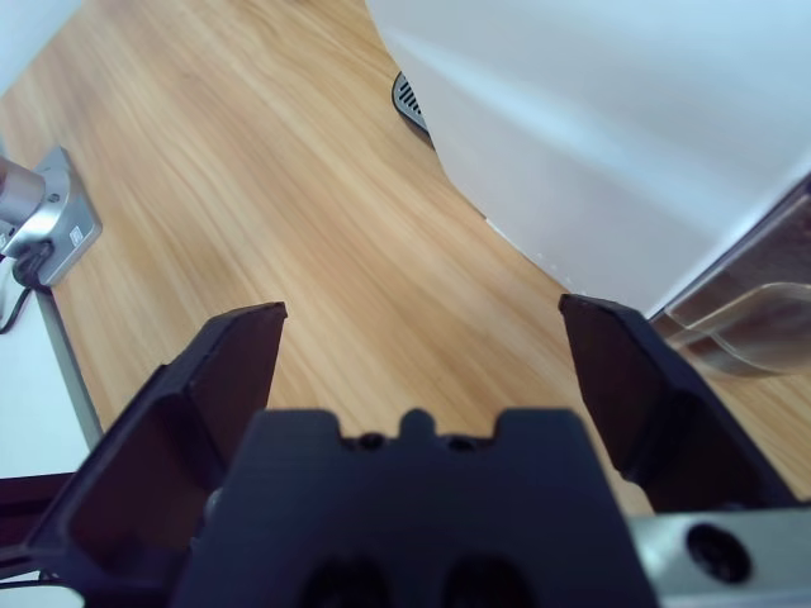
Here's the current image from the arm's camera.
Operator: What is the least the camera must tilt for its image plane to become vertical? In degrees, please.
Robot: 65 degrees
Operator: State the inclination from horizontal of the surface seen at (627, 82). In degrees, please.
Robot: 84 degrees
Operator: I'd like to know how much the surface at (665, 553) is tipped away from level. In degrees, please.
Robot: 42 degrees
